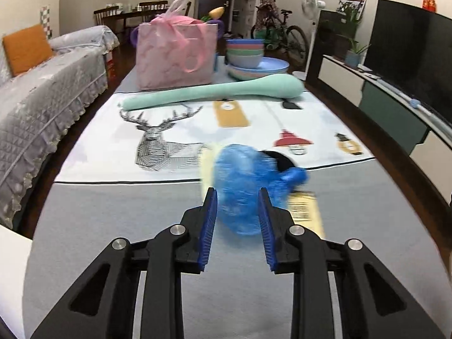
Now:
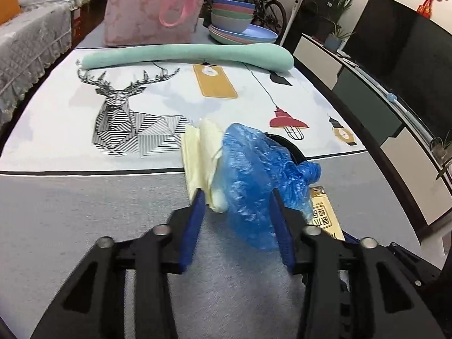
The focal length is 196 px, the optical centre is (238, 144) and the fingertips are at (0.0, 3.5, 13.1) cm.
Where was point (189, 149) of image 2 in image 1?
[205, 165]
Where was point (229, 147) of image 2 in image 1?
[221, 159]
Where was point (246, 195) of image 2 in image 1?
[231, 197]
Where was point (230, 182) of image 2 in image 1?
[220, 188]
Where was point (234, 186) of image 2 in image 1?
[223, 191]
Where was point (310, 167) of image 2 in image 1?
[294, 173]
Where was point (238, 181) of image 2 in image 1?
[226, 187]
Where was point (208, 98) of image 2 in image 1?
[223, 128]
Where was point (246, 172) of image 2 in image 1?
[233, 180]
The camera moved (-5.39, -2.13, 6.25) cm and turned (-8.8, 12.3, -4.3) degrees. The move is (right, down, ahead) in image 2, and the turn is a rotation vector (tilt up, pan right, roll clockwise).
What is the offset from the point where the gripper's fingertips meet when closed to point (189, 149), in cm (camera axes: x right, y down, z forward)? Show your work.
Match in image 1: (205, 165)
Lens distortion: small
With the camera's turn undone = (205, 165) rotated by (8.8, -12.3, 4.3) degrees = (159, 131)
Parallax in x = 159 - 189 = -30 px
Pixels from centre = 159 - 238 = -79 px
Depth = (focal length * move right - pixels from centre * move ahead) / parallax = (196 * (-5.39) - (-79) * 6.25) / (-30) = (-1056.44 - (-493.75)) / (-30) = -562.69 / (-30) = 18.8 cm
Right of the camera = (x - centre x) * depth / focal length = (189 - 238) * 18.8 / 196 = -4.7 cm
Down from the camera = (y - centre y) * depth / focal length = (149 - 144) * 18.8 / 196 = 0.5 cm
From the fingertips = (right, down, depth) - fingertips = (-4.7, 0.5, 18.8) - (0.0, 3.5, 13.1) = (-4.7, -3.0, 5.7) cm
Would closing now pinch that exact spot? no
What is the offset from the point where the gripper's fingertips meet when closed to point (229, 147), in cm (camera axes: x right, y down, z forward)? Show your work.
Match in image 1: (221, 159)
Lens distortion: small
With the camera's turn undone = (221, 159) rotated by (8.8, -12.3, 4.3) degrees = (177, 126)
Parallax in x = 177 - 229 = -52 px
Pixels from centre = 177 - 238 = -61 px
Depth = (focal length * move right - pixels from centre * move ahead) / parallax = (196 * (-5.39) - (-61) * 6.25) / (-52) = (-1056.44 - (-381.25)) / (-52) = -675.19 / (-52) = 13.0 cm
Right of the camera = (x - centre x) * depth / focal length = (229 - 238) * 13.0 / 196 = -0.6 cm
Down from the camera = (y - centre y) * depth / focal length = (147 - 144) * 13.0 / 196 = 0.2 cm
From the fingertips = (right, down, depth) - fingertips = (-0.6, 0.2, 13.0) - (0.0, 3.5, 13.1) = (-0.6, -3.3, -0.1) cm
Would closing now pinch that exact spot? no
